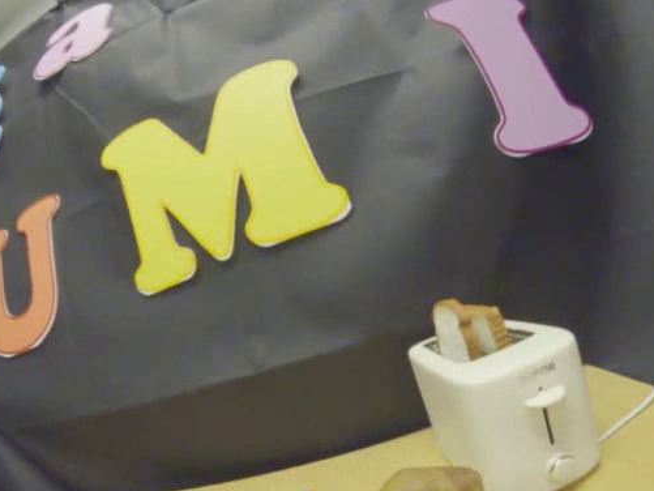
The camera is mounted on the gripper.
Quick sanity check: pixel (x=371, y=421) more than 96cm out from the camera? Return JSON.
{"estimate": false}
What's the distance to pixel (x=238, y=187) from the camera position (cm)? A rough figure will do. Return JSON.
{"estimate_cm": 61}
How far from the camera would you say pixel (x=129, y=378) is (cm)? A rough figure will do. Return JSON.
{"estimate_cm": 61}
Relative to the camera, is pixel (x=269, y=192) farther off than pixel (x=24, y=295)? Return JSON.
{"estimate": false}
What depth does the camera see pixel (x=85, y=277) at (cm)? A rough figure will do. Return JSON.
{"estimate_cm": 66}
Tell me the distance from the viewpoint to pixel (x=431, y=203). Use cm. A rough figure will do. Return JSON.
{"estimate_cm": 54}
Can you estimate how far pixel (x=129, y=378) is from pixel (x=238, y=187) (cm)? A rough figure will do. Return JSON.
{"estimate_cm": 38}
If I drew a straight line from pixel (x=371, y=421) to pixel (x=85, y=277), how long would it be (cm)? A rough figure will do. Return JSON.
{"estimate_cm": 55}
